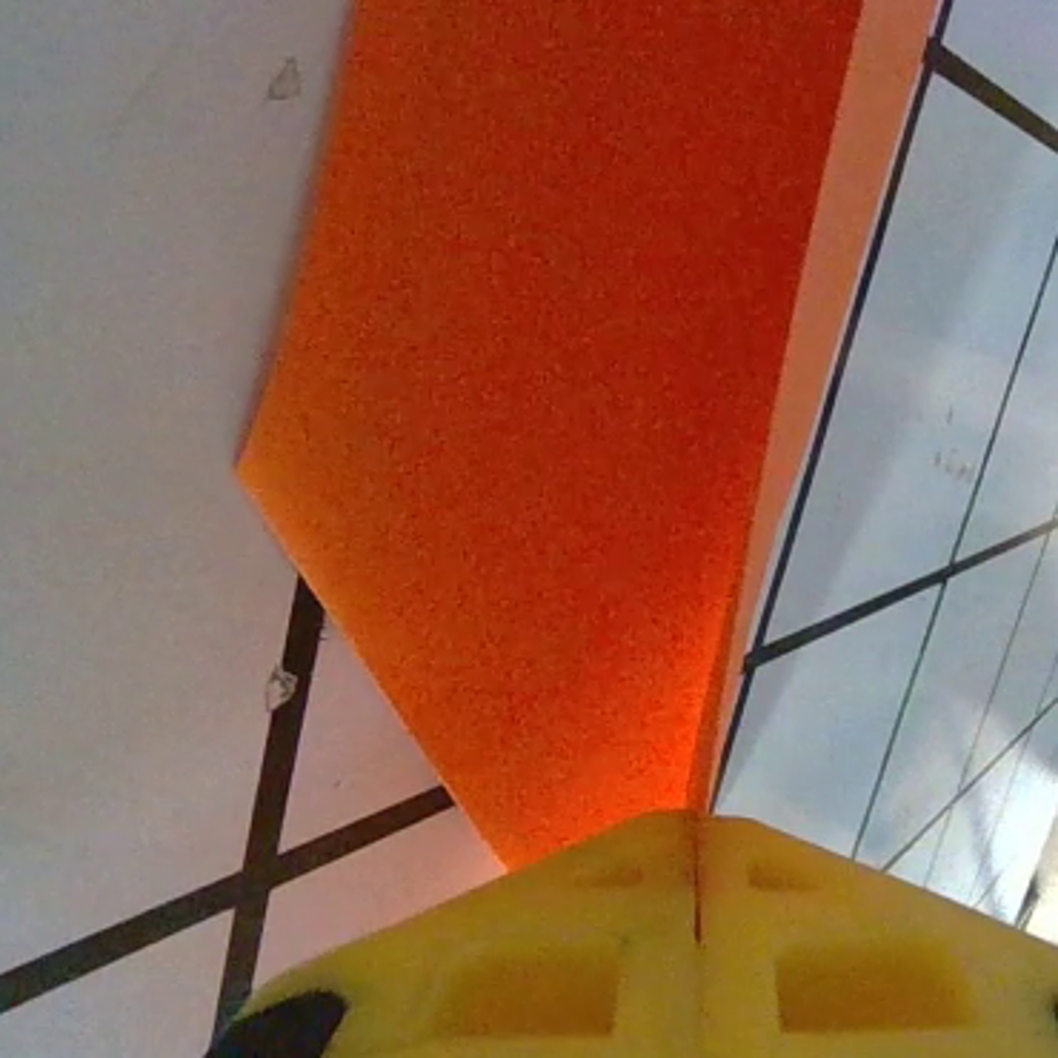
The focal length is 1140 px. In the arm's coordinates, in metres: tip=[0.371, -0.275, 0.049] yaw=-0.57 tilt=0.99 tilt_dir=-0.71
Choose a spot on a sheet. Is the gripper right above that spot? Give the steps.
Sheet: pixel (590, 284)
Where the gripper would land: (368, 688)
Error right in the picture ≈ 0.011 m
Error up in the picture ≈ 0.044 m
Picture right, in the arm's axes = (cos(yaw), sin(yaw)) = (cos(-0.57), sin(-0.57)) = (0.842, -0.540)
Picture up, in the arm's axes = (-sin(yaw), cos(yaw)) = (0.540, 0.842)
Move = error right * picture right + error up * picture up = 0.011 * (0.842, -0.540) + 0.044 * (0.540, 0.842) = (0.033, 0.031) m
Goal = tip + move = (0.371, -0.275) + (0.033, 0.031) = (0.404, -0.244) m
Distance to move = sqrt(0.033^2 + 0.031^2) = 0.045 m
Lined up (within 0.02 m)? 0.045 >= 0.02, so no
